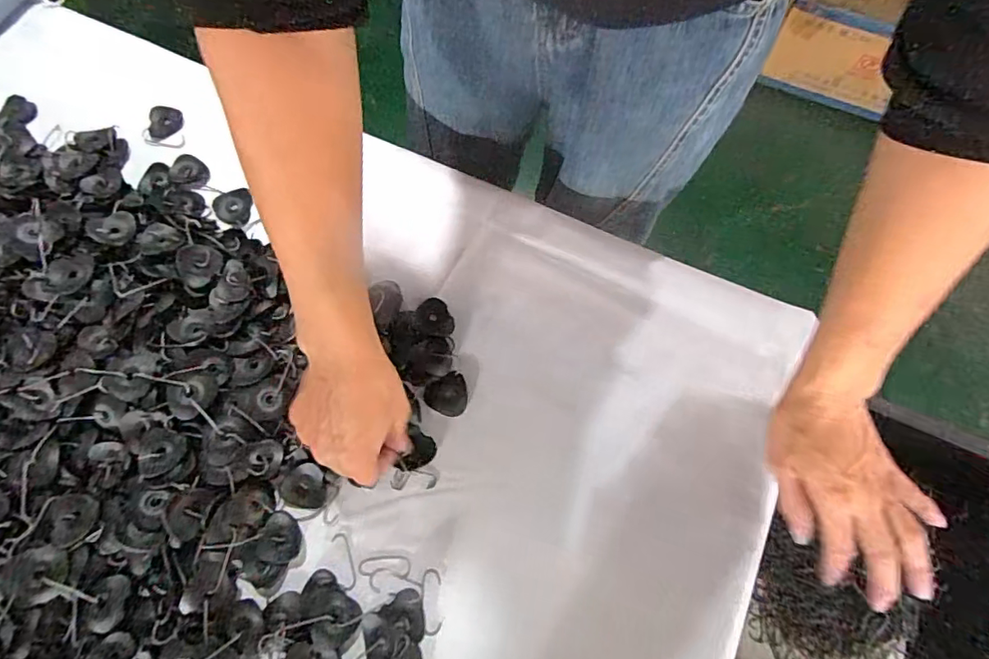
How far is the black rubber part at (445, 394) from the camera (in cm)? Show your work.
Endpoints: (450, 370), (450, 418)
Actual span ~ 3.9 cm
Span in the image = 418 - 370 = 48 px
Focal length ~ 530 px
Distance from the camera = focal length * actual span / span in the image = 530 * 3.9 / 48 = 43.1 cm
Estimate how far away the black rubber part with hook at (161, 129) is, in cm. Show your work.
Endpoints: (144, 130), (182, 130)
Actual span ~ 3.8 cm
Span in the image = 182 - 144 = 38 px
Distance from the camera = focal length * actual span / span in the image = 530 * 3.8 / 38 = 53.0 cm
